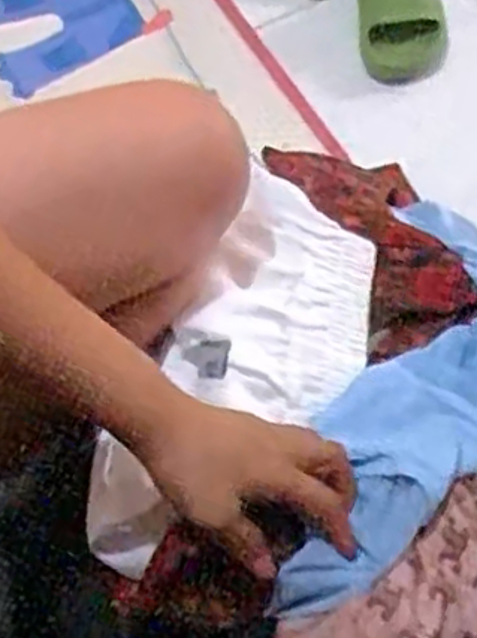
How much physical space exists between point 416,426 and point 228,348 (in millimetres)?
140

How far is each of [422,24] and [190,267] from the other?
0.61m

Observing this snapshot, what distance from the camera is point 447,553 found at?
544 mm

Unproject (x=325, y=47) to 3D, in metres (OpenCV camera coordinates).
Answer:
(0.114, -0.354, 1.186)

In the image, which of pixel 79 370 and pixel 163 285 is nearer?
pixel 79 370

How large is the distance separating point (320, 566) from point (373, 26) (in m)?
0.78

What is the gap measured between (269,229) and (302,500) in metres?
0.23

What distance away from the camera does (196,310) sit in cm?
64.5

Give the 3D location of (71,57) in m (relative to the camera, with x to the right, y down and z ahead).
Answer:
(-0.209, -0.328, 1.165)

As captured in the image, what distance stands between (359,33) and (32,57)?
1.355 feet

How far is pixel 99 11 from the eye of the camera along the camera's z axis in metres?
1.18

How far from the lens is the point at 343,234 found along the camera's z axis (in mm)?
692

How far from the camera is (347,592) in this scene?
563 millimetres

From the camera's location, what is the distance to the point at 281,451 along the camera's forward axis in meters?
0.55

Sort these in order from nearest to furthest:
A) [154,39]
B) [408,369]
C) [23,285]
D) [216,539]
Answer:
[23,285] < [216,539] < [408,369] < [154,39]

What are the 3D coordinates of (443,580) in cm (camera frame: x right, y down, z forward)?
(12.3, 15.7, 54.1)

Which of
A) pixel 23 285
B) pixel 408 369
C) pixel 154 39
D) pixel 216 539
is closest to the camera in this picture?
pixel 23 285

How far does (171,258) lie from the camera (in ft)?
2.10

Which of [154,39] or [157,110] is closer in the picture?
[157,110]

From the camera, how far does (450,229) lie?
804 mm

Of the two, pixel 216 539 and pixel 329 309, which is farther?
pixel 329 309

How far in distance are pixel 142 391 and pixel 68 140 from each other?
8.24 inches

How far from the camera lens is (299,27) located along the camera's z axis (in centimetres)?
119.2
